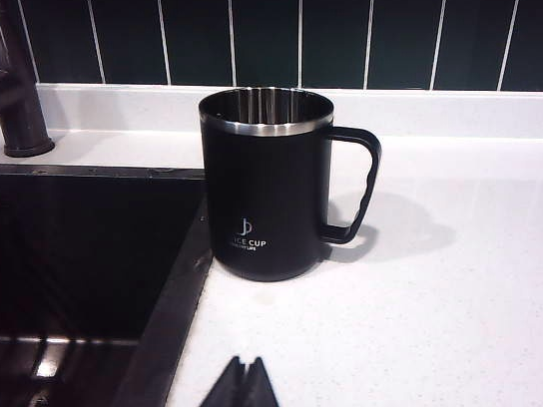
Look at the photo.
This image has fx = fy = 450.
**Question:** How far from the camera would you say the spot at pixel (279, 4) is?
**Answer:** 49.3 centimeters

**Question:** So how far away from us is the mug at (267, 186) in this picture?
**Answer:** 26.3 centimeters

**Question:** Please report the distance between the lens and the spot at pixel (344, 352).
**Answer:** 24.8 centimeters

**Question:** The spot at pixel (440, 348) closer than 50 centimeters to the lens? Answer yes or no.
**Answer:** Yes

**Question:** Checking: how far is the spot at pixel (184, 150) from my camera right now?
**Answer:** 51.2 centimeters

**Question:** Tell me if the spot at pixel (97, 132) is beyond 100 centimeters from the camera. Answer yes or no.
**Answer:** No

